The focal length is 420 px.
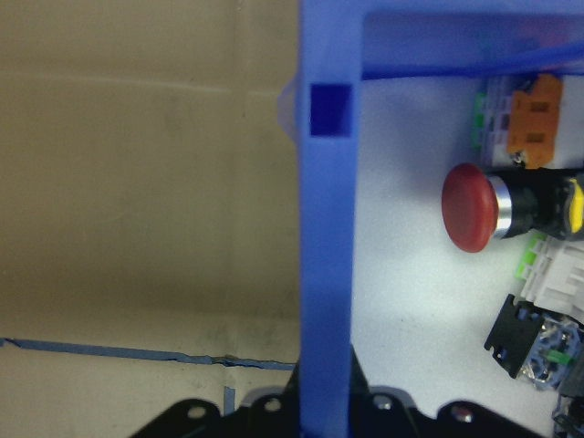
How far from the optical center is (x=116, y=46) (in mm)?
300

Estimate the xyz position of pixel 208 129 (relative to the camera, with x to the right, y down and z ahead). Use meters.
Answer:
(-0.065, -0.067, 0.316)

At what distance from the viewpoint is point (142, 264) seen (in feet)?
1.146

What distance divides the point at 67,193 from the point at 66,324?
0.118 m

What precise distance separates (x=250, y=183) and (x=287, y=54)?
0.099 metres

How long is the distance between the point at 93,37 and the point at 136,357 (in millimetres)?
263

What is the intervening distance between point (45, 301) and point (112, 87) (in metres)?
0.193

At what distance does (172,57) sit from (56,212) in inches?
6.10

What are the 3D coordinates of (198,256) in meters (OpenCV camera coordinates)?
(-0.080, 0.032, 0.347)

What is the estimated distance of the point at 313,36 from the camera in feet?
0.280

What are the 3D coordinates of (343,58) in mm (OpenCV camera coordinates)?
(10, -33, 86)

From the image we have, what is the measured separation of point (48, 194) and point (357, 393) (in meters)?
0.307

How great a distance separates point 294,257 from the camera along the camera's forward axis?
0.346m

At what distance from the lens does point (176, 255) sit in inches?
13.65

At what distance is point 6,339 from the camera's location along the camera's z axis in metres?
0.372

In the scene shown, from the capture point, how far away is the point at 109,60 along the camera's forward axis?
0.994 ft

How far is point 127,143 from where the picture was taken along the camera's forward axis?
320 mm

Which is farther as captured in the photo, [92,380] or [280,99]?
[92,380]

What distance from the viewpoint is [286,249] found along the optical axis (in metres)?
0.344

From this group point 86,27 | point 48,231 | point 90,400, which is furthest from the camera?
point 90,400

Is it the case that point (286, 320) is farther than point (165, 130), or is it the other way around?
point (286, 320)

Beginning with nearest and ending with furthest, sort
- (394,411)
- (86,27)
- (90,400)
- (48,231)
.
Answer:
(394,411)
(86,27)
(48,231)
(90,400)

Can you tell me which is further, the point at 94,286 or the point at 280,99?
the point at 94,286
